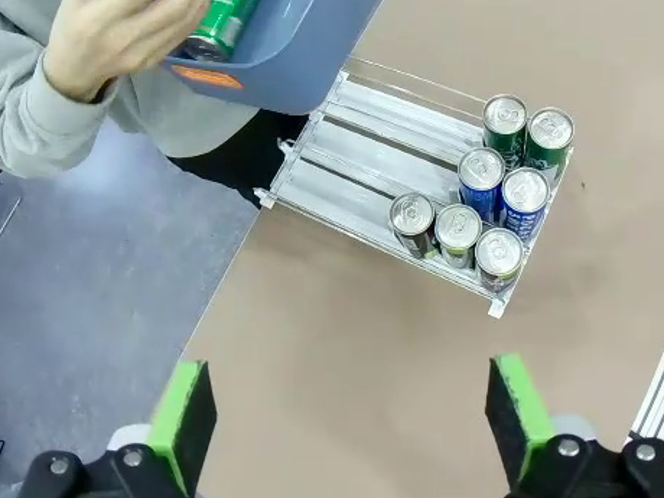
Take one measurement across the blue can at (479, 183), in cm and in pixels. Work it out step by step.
True span ≈ 4.2 cm
Endpoints: (461, 182), (499, 186)
Span in pixels = √((499 - 461)² + (186 - 182)²) = 38 px
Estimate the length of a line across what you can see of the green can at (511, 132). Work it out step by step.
True span ≈ 4.8 cm
Endpoints: (484, 132), (526, 132)
Span in pixels = 526 - 484 = 42 px
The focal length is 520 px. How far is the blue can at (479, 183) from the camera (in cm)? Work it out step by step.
Distance from the camera = focal length · true span / span in pixels = 520 · 4.2 / 38 = 57.5 cm
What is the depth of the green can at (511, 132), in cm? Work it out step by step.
Distance from the camera = focal length · true span / span in pixels = 520 · 4.8 / 42 = 59.4 cm
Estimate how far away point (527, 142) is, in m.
0.581
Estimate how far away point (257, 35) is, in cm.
53.2
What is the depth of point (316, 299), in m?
0.699
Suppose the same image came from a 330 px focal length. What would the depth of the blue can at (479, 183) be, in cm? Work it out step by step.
Distance from the camera = focal length · true span / span in pixels = 330 · 4.2 / 38 = 36.5 cm
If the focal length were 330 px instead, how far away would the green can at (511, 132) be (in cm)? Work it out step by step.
Distance from the camera = focal length · true span / span in pixels = 330 · 4.8 / 42 = 37.7 cm
